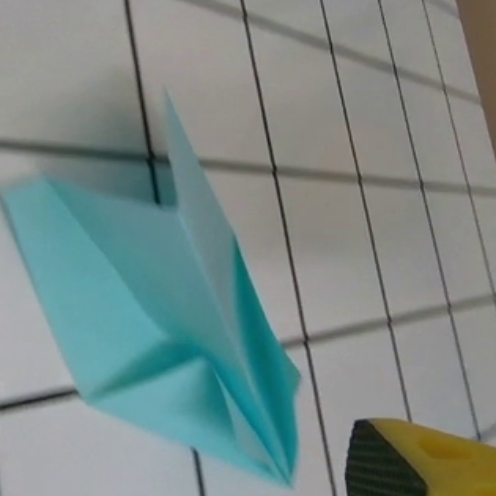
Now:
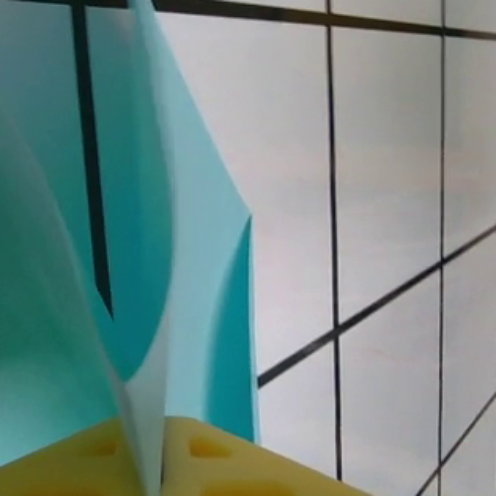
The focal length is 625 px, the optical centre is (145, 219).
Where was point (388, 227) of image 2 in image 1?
[336, 284]
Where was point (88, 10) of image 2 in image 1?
[155, 161]
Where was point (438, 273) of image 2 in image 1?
[387, 324]
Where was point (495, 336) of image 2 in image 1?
[461, 389]
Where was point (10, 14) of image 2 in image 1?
[127, 162]
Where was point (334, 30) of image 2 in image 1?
[279, 173]
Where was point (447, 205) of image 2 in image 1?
[387, 281]
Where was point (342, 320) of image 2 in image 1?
[309, 331]
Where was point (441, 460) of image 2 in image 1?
hidden
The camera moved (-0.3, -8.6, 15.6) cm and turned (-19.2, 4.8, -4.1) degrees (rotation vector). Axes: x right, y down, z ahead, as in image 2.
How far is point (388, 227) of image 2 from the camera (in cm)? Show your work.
In image 1: (336, 284)
Lens distortion: small
Without the rotation = (336, 284) rotated by (19.2, -4.8, 4.1) degrees = (285, 84)
Parallax in y = 84 − 227 = -143 px
Pixels from centre = 84 − 219 = -135 px
Depth = (focal length × move down − pixels from centre × move ahead) ÷ parallax = (625 × (-8.6) − (-135) × 15.6) ÷ (-143) = (-5375 − (-2106)) ÷ (-143) = -3269 ÷ (-143) = 22.9 cm
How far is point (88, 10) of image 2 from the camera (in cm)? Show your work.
In image 1: (155, 161)
Lens distortion: small
Without the rotation = (155, 161) rotated by (19.2, -4.8, 4.1) degrees = (113, -67)
Parallax in y = -67 − 10 = -77 px
Pixels from centre = -67 − 219 = -286 px
Depth = (focal length × move down − pixels from centre × move ahead) ÷ parallax = (625 × (-8.6) − (-286) × 15.6) ÷ (-77) = (-5375 − (-4461.6)) ÷ (-77) = -913.4 ÷ (-77) = 11.9 cm
